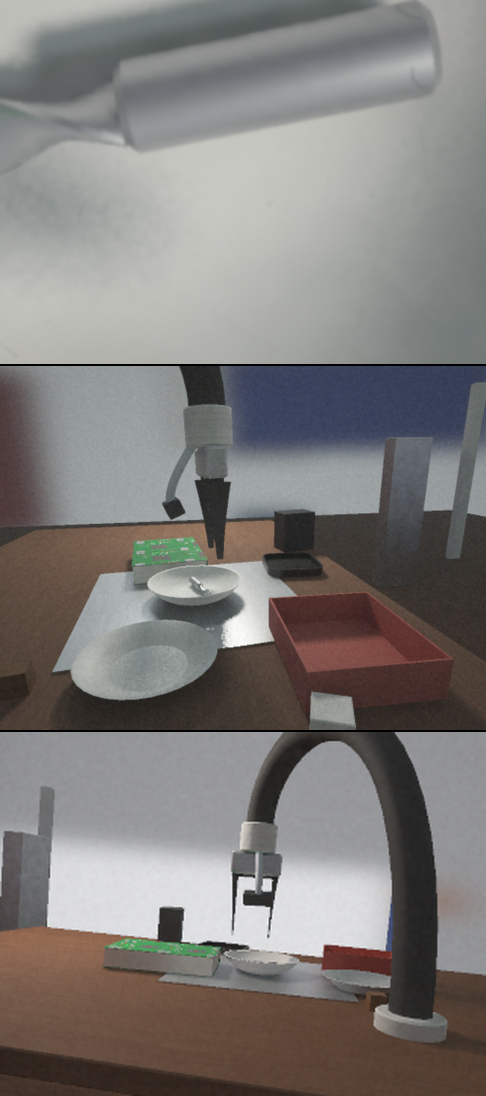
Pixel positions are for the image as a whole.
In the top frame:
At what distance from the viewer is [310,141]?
0.437ft

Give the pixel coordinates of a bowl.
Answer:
(79, 286)

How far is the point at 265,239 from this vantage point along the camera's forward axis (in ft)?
0.45

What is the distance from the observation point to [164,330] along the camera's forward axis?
139 mm

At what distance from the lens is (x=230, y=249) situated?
0.452ft

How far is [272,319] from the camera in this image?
13.7cm

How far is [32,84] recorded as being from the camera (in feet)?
0.42
